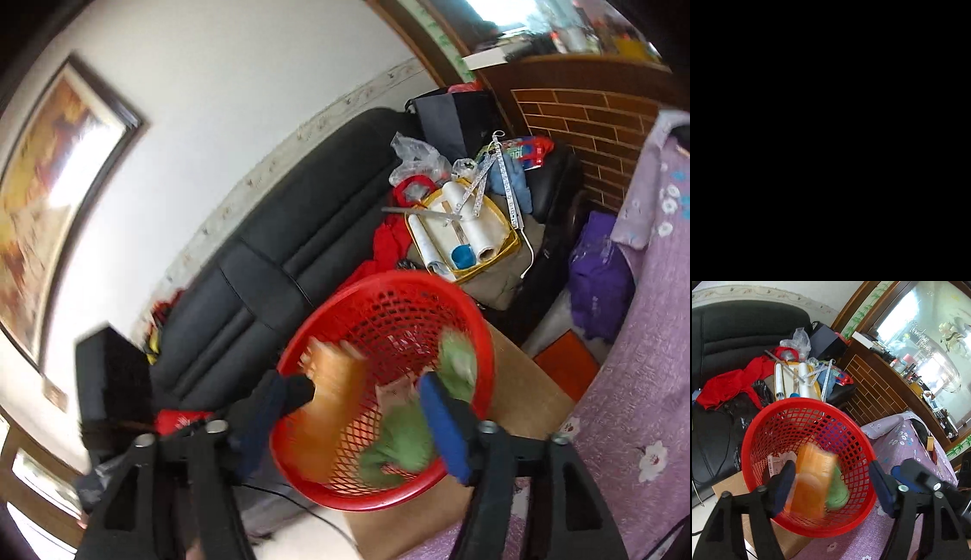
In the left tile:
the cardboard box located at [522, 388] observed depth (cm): 25.1
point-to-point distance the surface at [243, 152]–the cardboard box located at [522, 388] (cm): 120.8
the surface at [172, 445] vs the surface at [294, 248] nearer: surface at [172, 445]
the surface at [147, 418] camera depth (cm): 14.1
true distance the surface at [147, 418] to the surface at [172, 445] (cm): 11.4
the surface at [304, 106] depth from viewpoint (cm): 91.3
